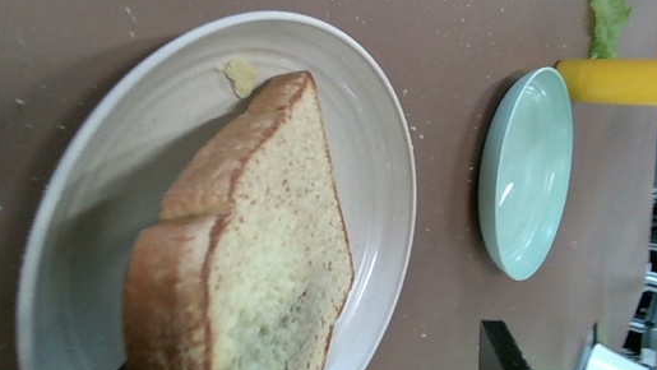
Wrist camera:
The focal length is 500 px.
How far across, left or right, is the bread slice at (241,273) from the jaws? Answer: 24 mm to the left
